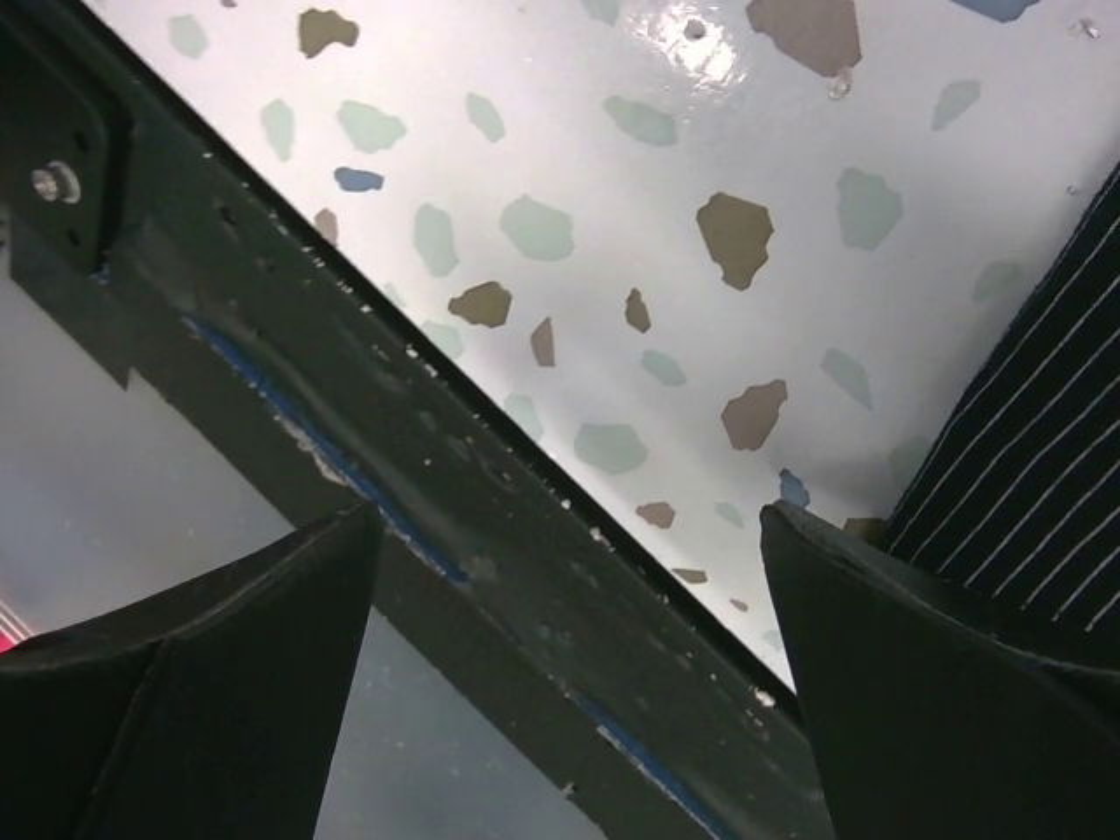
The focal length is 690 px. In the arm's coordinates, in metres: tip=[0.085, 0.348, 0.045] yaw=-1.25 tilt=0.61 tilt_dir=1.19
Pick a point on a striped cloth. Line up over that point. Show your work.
Striped cloth: pixel (1008, 508)
Spot straight below the gripper: (633, 442)
Offset right in the image ≈ 0.082 m
Offset up in the image ≈ 0.009 m, after correcting for the viewing angle (in raw pixels, the point is below the landing spot)
Image right, in the arm's axes = (cos(yaw), sin(yaw)) = (cos(-1.25), sin(-1.25)) = (0.315, -0.949)
Image up, in the arm's axes = (-sin(yaw), cos(yaw)) = (0.949, 0.315)
Move = offset right × image right + offset up × image up = 0.082 × (0.315, -0.949) + 0.009 × (0.949, 0.315) = (0.034, -0.075) m
New position = tip + move = (0.085, 0.348) + (0.034, -0.075) = (0.119, 0.273) m
Distance to move = √(0.034² + (-0.075)²) = 0.082 m
Lined up before moving (within 0.02 m)? 0.082 ≥ 0.02, so no
